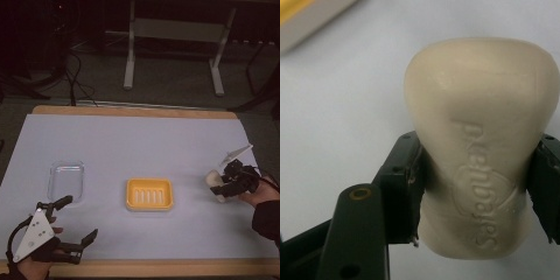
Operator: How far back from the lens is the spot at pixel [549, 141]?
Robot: ~8.4 centimetres
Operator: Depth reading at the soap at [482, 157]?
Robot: ~7.1 centimetres
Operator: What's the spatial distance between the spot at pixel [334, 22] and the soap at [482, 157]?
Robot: ~15.7 centimetres
